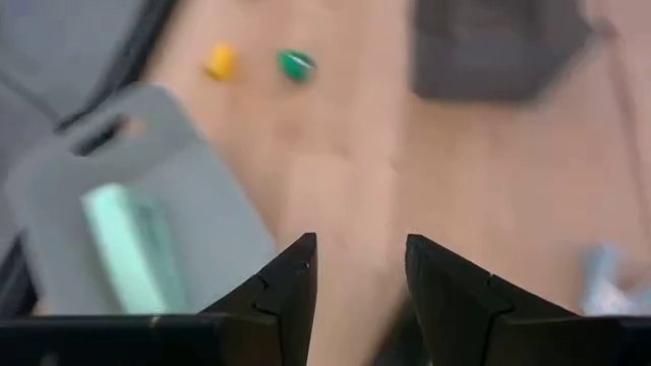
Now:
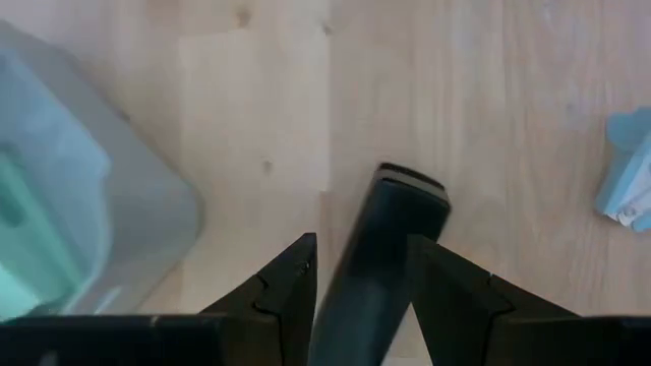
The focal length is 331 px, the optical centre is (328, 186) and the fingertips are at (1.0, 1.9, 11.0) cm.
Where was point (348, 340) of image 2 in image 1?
out of view
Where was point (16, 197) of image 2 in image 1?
[156, 233]
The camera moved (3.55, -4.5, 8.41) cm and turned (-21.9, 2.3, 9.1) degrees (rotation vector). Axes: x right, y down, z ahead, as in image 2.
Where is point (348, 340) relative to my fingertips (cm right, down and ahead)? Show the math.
Match in image 1: out of view, so can't triangulate
Estimated depth ≈ 14.8 cm
Right of the camera = (x − centre x) × depth ÷ focal length = (348 − 328) × 14.8 ÷ 331 = 0.9 cm
Down from the camera = (y − centre y) × depth ÷ focal length = (340 − 186) × 14.8 ÷ 331 = 6.9 cm
Offset = (right, down, depth) − fingertips = (0.9, 6.9, 14.8) − (1.0, 1.9, 11.0) = (-0.1, 5.0, 3.8) cm
Would the fingertips close on that exact spot? no
